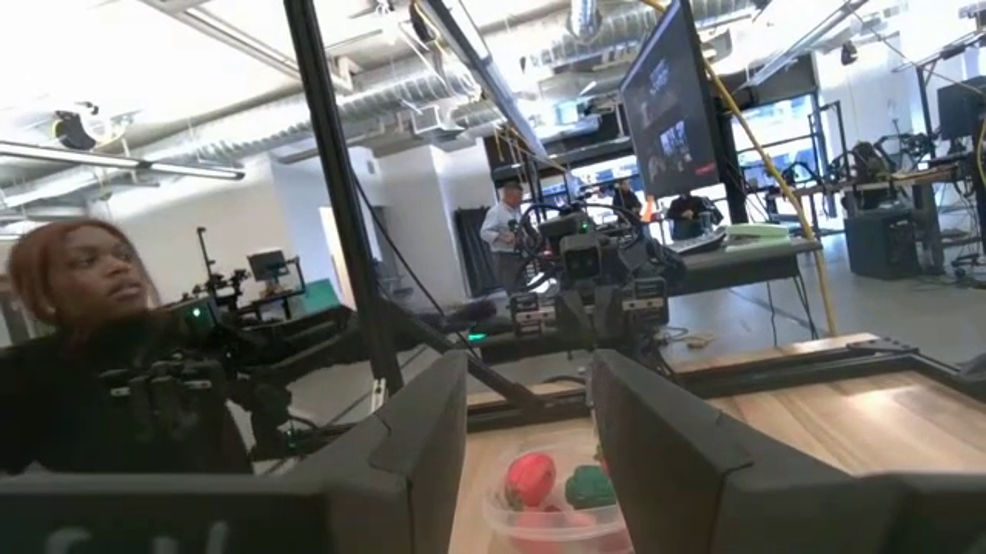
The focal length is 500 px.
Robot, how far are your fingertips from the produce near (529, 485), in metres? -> 0.416 m
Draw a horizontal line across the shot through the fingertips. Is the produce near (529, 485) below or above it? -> below
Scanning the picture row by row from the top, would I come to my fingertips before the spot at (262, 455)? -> yes
